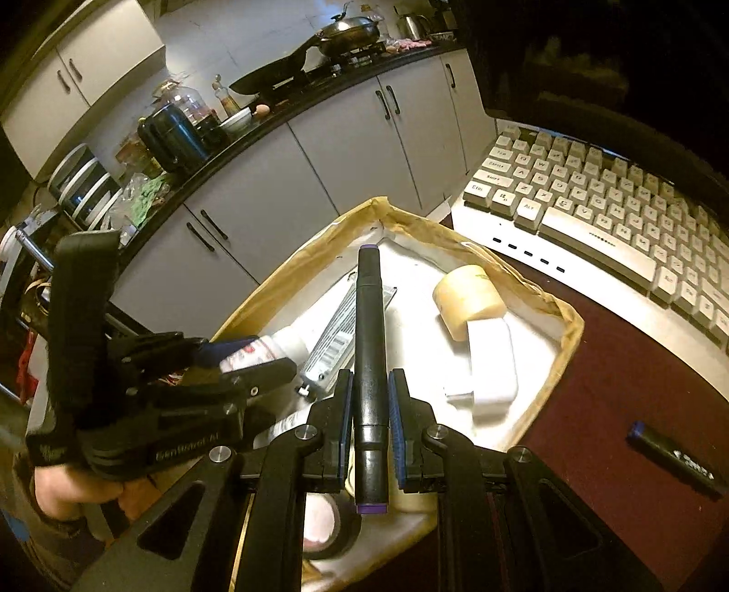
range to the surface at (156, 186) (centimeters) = 64.2
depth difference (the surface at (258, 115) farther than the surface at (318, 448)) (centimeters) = 60.2
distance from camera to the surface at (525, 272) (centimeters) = 18.8
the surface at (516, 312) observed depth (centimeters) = 16.9
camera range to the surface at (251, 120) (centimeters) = 69.3
